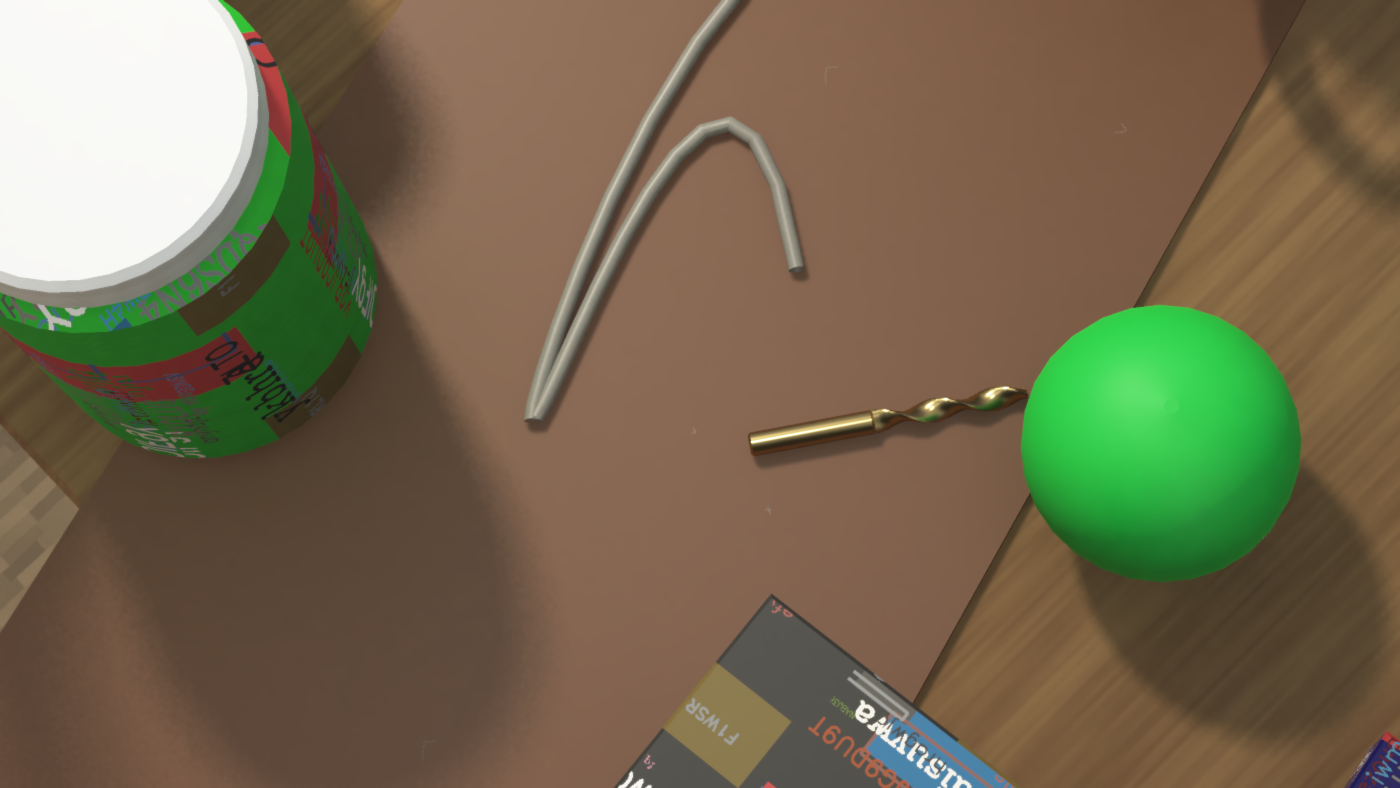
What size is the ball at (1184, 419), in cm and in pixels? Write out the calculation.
Actual size ≈ 6.5 cm
Edges: (1063, 541), (1258, 346)
Size in the image = √((1258 − 1063)² + (541 − 346)²) = 276 px
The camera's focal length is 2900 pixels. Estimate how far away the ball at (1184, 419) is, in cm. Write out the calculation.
Depth = focal length × actual size / size in the image = 2900 × 6.5 / 276 = 68.3 cm
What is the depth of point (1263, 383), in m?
0.677
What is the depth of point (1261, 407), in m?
0.673
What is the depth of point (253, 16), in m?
0.787
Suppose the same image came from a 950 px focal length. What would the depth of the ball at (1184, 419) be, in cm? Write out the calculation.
Depth = focal length × actual size / size in the image = 950 × 6.5 / 276 = 22.4 cm
